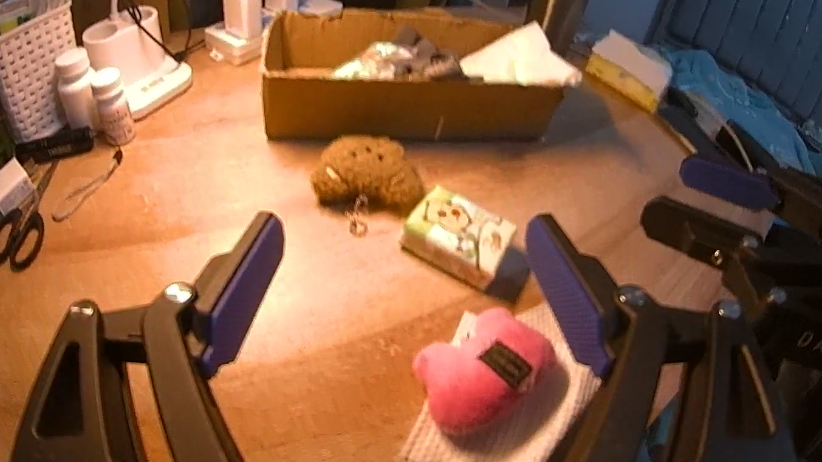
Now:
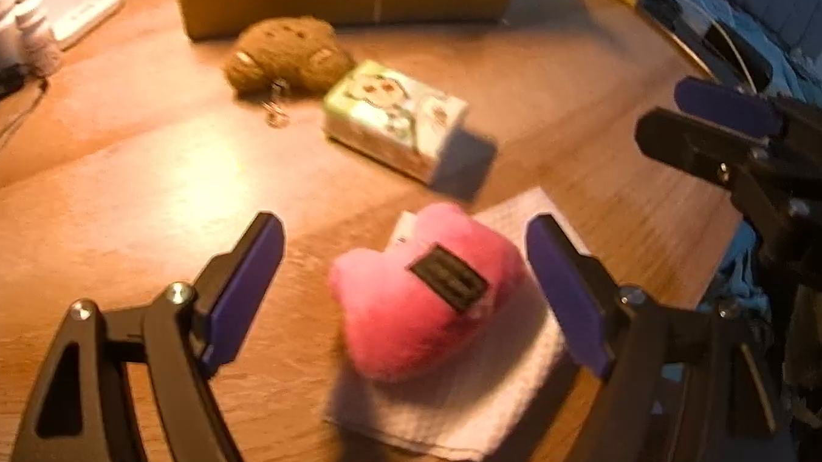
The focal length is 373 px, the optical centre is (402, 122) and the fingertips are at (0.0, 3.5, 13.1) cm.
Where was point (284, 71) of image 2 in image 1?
[366, 188]
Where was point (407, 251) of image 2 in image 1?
[475, 345]
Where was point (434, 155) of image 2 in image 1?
[491, 270]
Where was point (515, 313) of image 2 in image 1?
[548, 388]
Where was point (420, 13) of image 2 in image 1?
[473, 133]
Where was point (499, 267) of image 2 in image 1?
[539, 356]
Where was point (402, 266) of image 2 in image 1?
[473, 356]
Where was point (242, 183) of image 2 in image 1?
[331, 282]
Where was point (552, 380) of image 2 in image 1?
[569, 434]
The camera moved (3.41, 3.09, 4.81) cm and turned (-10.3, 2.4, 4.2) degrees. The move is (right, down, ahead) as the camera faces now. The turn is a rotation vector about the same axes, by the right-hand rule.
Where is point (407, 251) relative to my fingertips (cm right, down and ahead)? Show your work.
Same point in image 1: (475, 345)
Lens distortion: too large to triangulate
Depth ≈ 12.8 cm
Right of the camera ≈ 0.2 cm
Down from the camera ≈ 4.6 cm
Offset = (right, down, depth) - fingertips = (0.2, 4.6, 12.8) - (0.0, 3.5, 13.1) = (0.2, 1.1, -0.3) cm
Between the fingers? maybe
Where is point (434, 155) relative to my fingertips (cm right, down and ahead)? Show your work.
Same point in image 1: (491, 270)
Lens distortion: too large to triangulate
Depth ≈ 16.8 cm
Right of the camera = (x - centre x) · depth / focal length = (434 - 402) · 16.8 / 373 = 1.4 cm
Down from the camera = (y - centre y) · depth / focal length = (155 - 122) · 16.8 / 373 = 1.5 cm
Offset = (right, down, depth) - fingertips = (1.4, 1.5, 16.8) - (0.0, 3.5, 13.1) = (1.4, -2.0, 3.7) cm
Between the fingers? no
